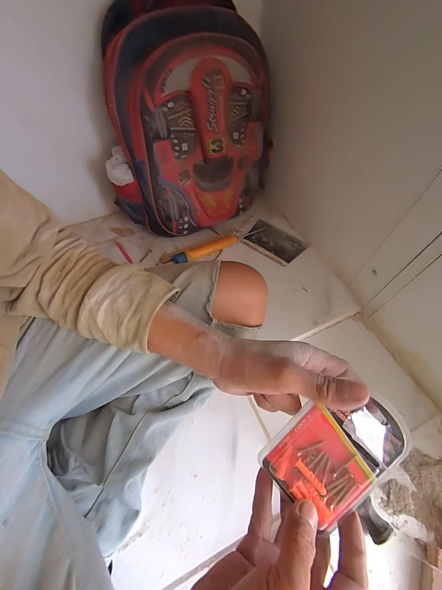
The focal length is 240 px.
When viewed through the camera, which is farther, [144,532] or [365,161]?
[365,161]

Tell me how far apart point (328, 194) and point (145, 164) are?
0.457 m

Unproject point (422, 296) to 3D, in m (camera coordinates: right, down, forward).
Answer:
(0.357, 0.002, 0.422)

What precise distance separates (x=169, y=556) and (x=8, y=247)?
1.383 ft

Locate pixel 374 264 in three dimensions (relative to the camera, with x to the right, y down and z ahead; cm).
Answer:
(27.1, -5.4, 42.1)

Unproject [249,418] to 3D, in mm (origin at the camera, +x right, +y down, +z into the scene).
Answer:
(47, 204, 394)

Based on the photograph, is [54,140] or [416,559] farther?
[54,140]

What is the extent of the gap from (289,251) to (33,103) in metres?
0.579

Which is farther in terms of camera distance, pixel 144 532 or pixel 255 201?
pixel 255 201

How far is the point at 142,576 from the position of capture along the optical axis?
1.026 ft

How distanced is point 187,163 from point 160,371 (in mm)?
382

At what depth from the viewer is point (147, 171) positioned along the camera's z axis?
44.4cm

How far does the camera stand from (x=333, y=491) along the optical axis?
0.202 meters

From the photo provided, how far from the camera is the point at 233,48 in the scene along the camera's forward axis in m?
0.391

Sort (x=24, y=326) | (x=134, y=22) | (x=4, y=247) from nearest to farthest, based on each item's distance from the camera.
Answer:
(x=4, y=247) < (x=24, y=326) < (x=134, y=22)

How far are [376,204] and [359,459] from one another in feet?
1.966

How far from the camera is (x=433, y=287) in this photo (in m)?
0.408

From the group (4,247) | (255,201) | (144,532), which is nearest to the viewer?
(4,247)

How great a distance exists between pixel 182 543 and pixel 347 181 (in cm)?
74.7

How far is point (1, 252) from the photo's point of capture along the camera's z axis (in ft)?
0.713

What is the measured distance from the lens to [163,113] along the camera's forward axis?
1.292 feet

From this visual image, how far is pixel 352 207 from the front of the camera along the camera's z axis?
62.1 centimetres

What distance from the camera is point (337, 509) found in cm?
19.8
